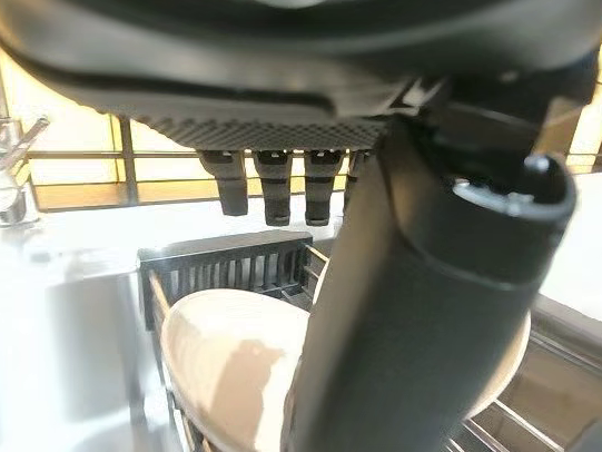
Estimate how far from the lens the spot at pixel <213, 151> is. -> 0.124 metres
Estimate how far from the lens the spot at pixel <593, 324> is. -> 0.259 metres
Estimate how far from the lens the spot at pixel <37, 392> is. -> 0.380 metres
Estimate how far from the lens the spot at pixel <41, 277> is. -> 0.346 metres
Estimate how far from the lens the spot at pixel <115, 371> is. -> 0.403 metres
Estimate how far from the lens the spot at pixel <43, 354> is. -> 0.369 metres
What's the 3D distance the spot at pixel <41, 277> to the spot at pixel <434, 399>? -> 0.401 metres
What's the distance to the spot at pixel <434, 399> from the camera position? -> 0.063 metres
